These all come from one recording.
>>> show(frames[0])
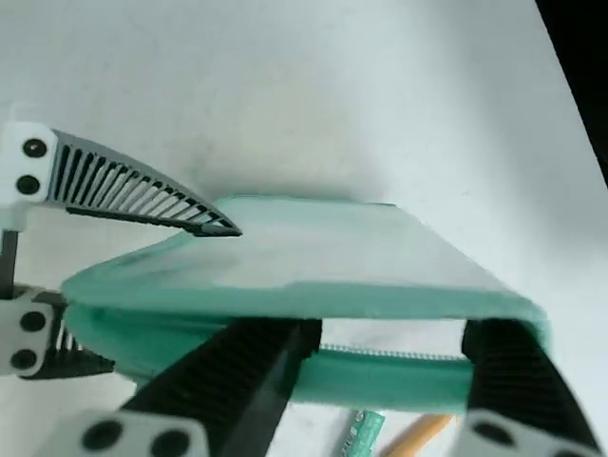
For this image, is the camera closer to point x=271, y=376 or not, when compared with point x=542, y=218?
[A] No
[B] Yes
[B]

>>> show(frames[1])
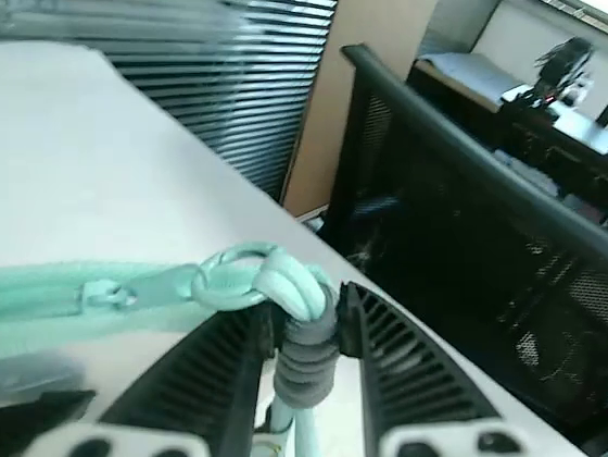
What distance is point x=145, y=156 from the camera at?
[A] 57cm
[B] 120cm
[A]

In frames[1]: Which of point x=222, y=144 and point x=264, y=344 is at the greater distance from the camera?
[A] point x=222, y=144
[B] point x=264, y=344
[A]

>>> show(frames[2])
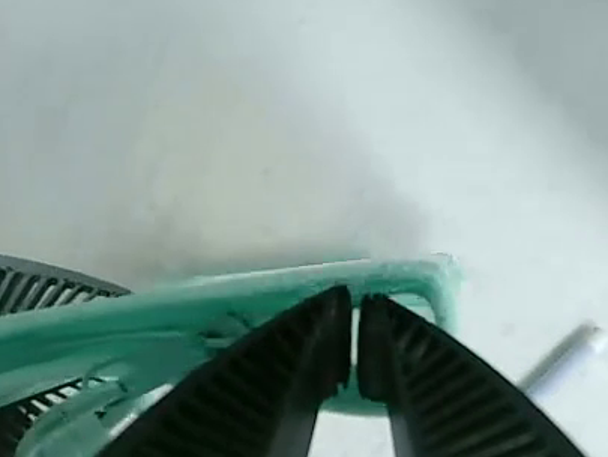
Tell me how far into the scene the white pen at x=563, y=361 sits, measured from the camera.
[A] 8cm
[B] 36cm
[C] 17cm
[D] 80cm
[B]

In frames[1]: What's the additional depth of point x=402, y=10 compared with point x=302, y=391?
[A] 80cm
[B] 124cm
[B]

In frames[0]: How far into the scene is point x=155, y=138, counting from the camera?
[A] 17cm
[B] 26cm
[B]

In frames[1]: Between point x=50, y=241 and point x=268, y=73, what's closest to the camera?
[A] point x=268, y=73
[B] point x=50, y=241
[B]

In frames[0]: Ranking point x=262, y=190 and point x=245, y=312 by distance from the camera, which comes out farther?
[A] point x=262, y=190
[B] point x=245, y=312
[A]

